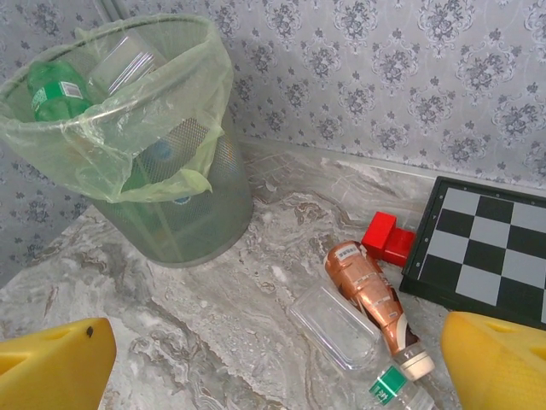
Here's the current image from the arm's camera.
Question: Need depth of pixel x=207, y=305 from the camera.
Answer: 467 mm

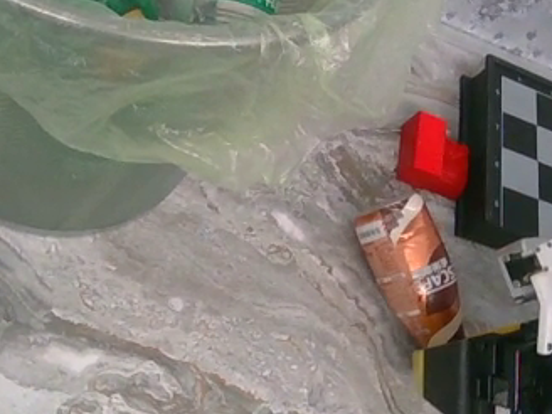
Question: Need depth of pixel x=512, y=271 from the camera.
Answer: 467 mm

